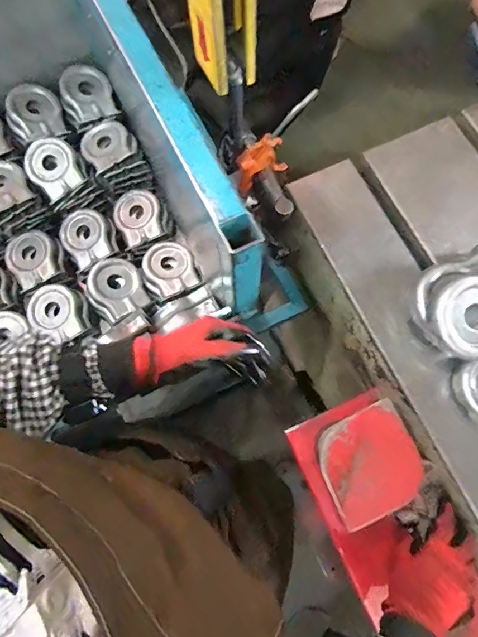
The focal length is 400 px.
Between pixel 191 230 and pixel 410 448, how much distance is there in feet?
1.730

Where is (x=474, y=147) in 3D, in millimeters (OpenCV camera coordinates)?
(364, -264, 614)

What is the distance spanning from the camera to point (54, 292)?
75.4cm

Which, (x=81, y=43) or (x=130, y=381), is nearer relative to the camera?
(x=130, y=381)

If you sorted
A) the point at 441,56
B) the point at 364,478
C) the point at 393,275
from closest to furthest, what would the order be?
the point at 364,478
the point at 393,275
the point at 441,56

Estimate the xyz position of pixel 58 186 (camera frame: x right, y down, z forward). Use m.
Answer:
(-0.345, -0.252, 0.760)

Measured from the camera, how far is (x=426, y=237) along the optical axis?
56.3cm

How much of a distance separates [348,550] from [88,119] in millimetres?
906

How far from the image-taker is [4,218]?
73.5 cm

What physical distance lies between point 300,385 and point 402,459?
81.5cm

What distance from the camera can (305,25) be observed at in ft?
2.673

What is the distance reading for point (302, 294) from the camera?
79.7 cm

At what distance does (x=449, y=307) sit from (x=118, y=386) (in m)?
0.393

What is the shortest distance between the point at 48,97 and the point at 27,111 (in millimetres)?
51

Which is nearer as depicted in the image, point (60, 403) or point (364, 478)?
point (60, 403)

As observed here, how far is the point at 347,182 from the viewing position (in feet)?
1.904

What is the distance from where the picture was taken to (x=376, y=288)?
551 millimetres

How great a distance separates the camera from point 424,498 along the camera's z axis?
0.505 meters

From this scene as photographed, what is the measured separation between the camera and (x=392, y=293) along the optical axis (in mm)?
543

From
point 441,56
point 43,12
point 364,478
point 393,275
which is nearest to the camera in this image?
point 364,478

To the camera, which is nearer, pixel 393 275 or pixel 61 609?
pixel 61 609

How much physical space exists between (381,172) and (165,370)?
0.437 metres

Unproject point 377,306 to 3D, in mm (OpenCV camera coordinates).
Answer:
(191, -17, 547)
